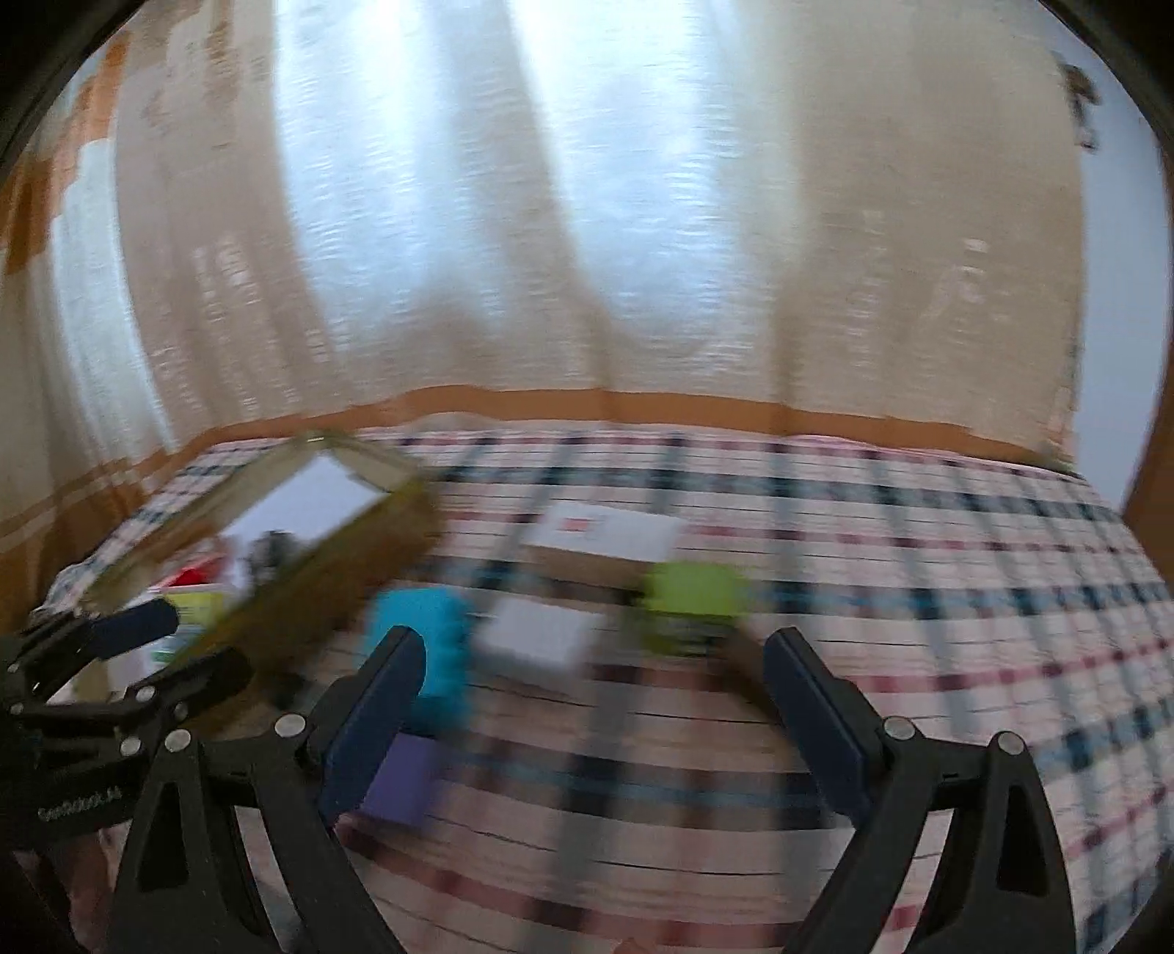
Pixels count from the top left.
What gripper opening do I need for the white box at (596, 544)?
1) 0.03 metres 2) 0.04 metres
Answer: 2
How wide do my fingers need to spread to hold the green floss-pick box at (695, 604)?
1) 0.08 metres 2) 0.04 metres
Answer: 2
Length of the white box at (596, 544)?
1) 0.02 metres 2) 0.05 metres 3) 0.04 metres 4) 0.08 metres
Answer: 4
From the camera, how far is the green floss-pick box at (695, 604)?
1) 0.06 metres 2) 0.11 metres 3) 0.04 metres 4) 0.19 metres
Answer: 4
